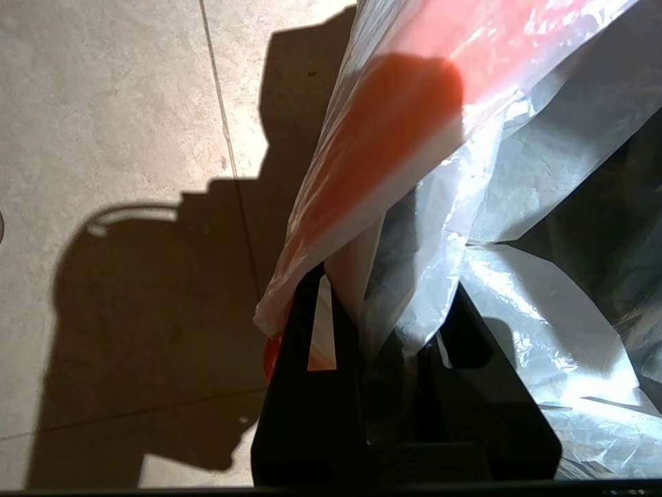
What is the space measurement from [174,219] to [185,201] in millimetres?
18

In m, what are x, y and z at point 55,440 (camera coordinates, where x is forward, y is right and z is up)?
(0.393, -0.247, -0.172)

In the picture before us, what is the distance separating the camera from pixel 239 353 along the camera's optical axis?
39.4cm

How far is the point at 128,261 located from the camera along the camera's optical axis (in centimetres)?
38.0

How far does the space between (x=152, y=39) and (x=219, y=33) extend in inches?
2.13

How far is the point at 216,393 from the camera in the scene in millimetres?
396

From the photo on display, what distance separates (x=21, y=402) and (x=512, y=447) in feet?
1.48

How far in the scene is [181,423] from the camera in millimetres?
398

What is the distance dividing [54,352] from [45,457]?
99mm

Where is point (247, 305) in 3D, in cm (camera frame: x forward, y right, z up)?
(39.2, -7.4, -5.0)

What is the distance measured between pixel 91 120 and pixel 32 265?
5.23 inches

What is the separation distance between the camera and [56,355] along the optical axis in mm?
384

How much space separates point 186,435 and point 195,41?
1.116 feet

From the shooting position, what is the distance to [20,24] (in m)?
0.35

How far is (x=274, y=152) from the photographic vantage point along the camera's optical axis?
1.250 feet

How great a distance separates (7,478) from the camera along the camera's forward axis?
0.40 meters

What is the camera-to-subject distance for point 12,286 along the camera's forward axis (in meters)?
0.38

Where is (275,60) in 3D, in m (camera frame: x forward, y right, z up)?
(0.372, -0.047, 0.156)
